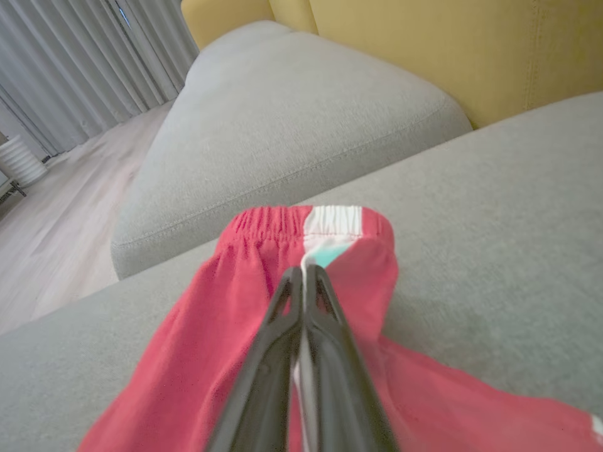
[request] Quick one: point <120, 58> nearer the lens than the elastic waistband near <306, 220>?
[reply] Nope
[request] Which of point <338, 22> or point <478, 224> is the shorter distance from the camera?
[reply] Closer: point <478, 224>
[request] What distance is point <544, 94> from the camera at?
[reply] 14 in from the camera.
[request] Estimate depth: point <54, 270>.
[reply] Around 48 in.
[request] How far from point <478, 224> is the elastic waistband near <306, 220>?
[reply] Straight line: 5 in.
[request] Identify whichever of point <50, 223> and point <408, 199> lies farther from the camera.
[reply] My answer is point <50, 223>.
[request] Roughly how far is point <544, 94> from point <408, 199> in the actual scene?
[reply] The distance is about 11 in.
